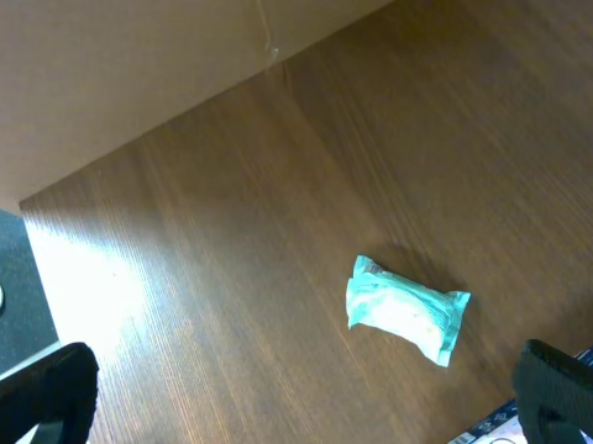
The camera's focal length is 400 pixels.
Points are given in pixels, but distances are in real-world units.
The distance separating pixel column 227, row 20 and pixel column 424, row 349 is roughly 0.413 m.
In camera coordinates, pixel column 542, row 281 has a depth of 0.403 m.
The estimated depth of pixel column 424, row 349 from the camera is 0.371 m.
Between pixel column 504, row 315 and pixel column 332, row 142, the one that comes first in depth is pixel column 504, row 315.
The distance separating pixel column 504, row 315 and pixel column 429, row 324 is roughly 0.095 m.
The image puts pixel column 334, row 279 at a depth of 0.442 m.
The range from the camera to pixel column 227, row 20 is 0.461 m.
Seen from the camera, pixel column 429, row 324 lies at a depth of 0.368 m.
